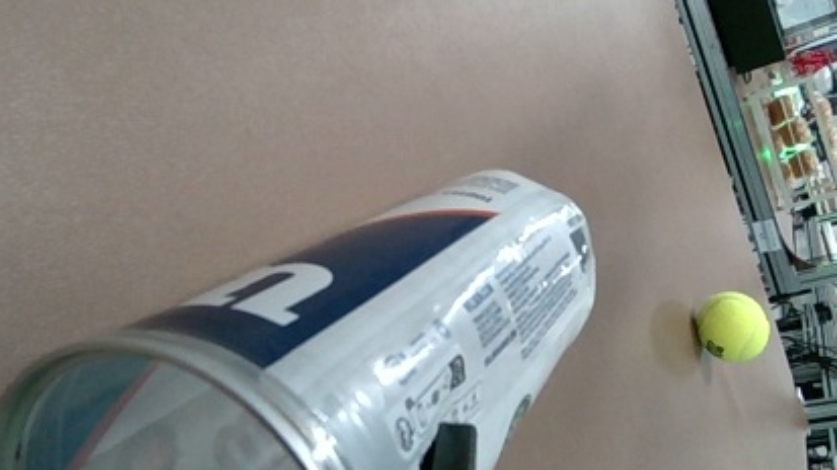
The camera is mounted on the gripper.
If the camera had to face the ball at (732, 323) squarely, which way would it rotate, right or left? Right.
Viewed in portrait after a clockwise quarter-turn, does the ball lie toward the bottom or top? Bottom.
